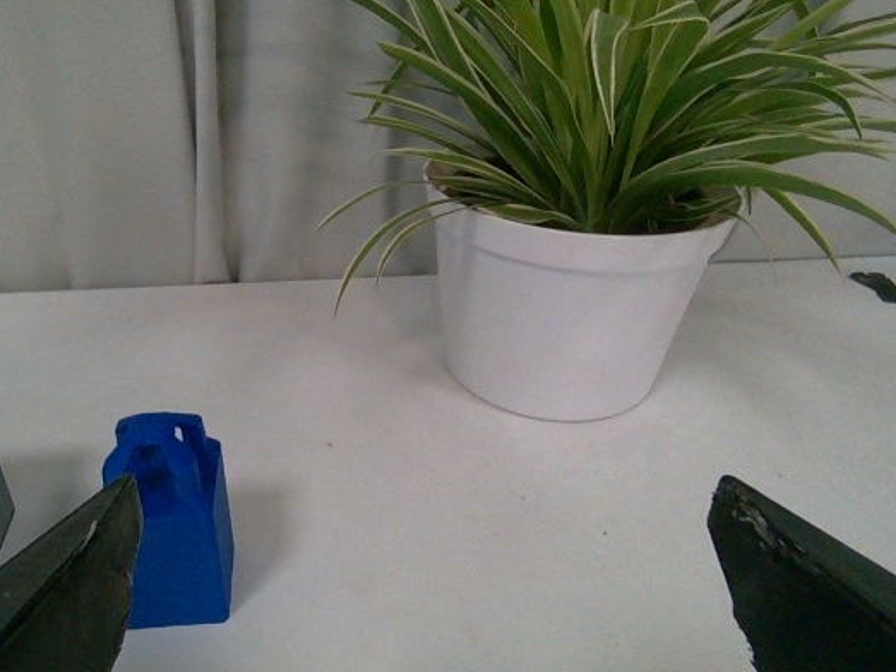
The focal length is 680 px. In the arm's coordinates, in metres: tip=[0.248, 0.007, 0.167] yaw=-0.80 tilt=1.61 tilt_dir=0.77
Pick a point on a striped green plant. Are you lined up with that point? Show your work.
Striped green plant: pixel (669, 105)
Where the gripper would land if it went straight down: below the image
Offset right in the image ≈ 0.143 m
Offset up in the image ≈ 0.263 m
Image right, in the arm's axes = (cos(yaw), sin(yaw)) = (cos(-0.80), sin(-0.80)) = (0.697, -0.717)
Image up, in the arm's axes = (-sin(yaw), cos(yaw)) = (0.717, 0.697)
Move = offset right · image right + offset up · image up = 0.143 · (0.697, -0.717) + 0.263 · (0.717, 0.697) = (0.288, 0.081) m
Target = tip + move = (0.248, 0.007) + (0.288, 0.081) = (0.536, 0.088) m
Distance to move = √(0.288² + 0.081²) = 0.299 m
Lined up (within 0.02 m)? 0.299 ≥ 0.02, so no
